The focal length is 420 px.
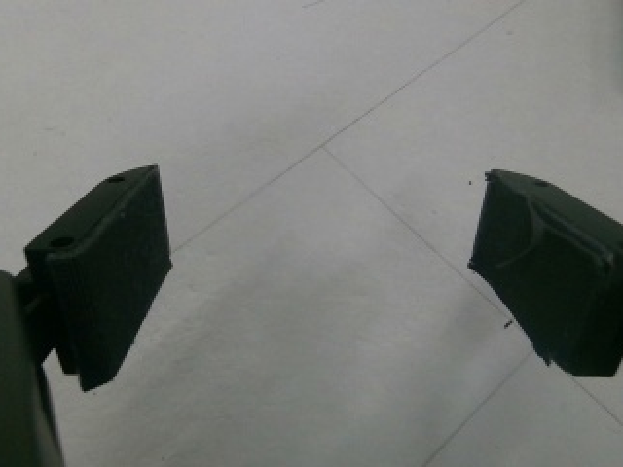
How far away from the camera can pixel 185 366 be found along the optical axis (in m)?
0.116

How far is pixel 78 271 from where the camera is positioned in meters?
0.068

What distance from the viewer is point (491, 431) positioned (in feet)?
0.363

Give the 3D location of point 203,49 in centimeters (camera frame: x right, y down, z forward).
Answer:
(-4.4, -7.5, 16.9)

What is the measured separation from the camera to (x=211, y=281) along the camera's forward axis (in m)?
0.127

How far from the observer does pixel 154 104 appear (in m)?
0.157

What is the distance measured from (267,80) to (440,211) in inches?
3.21

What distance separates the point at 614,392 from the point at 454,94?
0.106 metres

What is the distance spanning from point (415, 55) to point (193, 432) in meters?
0.152

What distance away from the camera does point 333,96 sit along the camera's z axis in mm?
157

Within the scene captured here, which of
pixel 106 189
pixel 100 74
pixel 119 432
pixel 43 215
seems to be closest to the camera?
pixel 106 189

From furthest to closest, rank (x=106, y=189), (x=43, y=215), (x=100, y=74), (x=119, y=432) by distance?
(x=100, y=74) > (x=43, y=215) > (x=119, y=432) > (x=106, y=189)

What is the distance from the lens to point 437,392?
0.114 metres

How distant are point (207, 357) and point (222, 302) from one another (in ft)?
0.053

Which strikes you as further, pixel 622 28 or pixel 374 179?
pixel 622 28

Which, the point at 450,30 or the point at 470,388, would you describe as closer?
the point at 470,388

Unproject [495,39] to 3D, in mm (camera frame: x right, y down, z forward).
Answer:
(72, -76, 168)

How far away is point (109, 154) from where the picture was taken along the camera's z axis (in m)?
0.147

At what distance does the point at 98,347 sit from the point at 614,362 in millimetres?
93

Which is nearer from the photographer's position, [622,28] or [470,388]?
[470,388]

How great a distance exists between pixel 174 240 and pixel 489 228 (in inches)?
3.60

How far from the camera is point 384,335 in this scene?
0.395 ft

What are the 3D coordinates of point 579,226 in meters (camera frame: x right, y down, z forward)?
(0.047, -0.001, 0.076)
